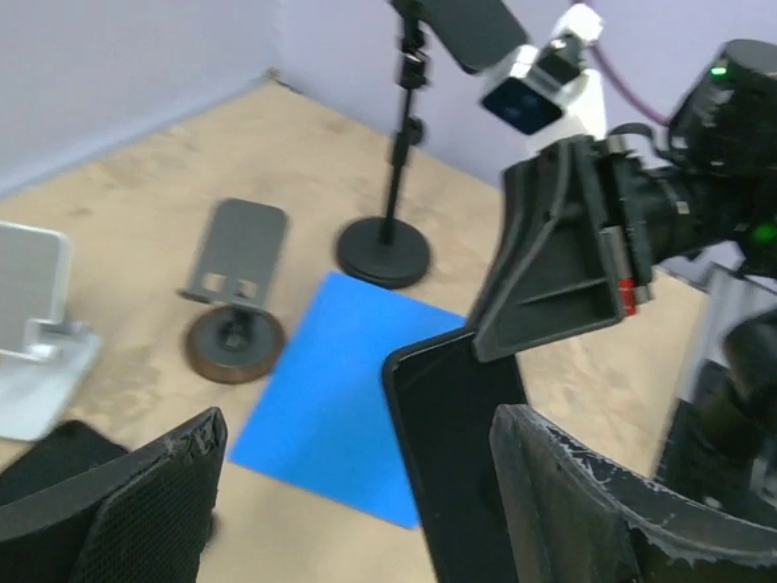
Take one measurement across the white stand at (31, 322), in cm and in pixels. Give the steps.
Real size ≈ 15.8 cm
Endpoints: (3, 436), (54, 233)
Size in pixels = √((54 − 3)² + (436 − 233)²) = 209 px
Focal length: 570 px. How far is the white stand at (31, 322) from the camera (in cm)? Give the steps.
Distance from the camera = focal length × real size / size in pixels = 570 × 15.8 / 209 = 43.1 cm
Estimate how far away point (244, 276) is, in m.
0.472
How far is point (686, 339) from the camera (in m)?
0.649
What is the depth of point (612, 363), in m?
0.601
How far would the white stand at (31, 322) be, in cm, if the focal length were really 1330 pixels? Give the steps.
Distance from the camera = focal length × real size / size in pixels = 1330 × 15.8 / 209 = 100.5 cm
